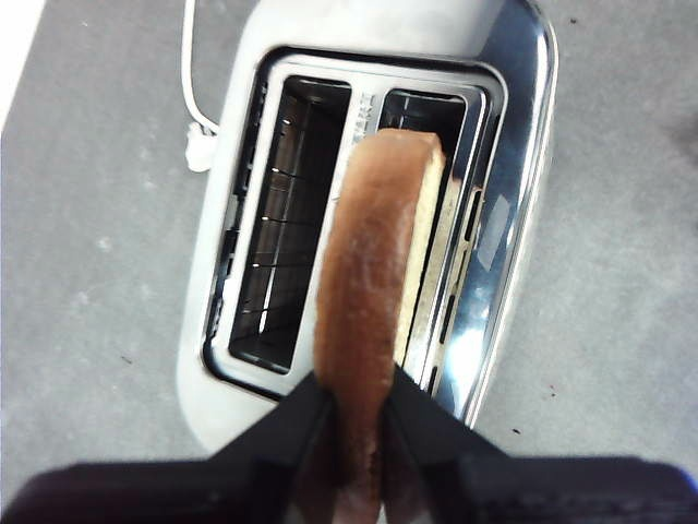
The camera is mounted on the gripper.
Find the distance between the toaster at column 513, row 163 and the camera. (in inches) 7.9 in
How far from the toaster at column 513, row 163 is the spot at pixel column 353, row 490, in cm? 14.5 cm
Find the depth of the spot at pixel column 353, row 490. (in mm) 104 mm
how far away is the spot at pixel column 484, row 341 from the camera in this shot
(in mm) 206 mm
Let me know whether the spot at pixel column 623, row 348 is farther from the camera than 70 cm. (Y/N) N
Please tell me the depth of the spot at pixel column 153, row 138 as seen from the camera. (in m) 0.492 m
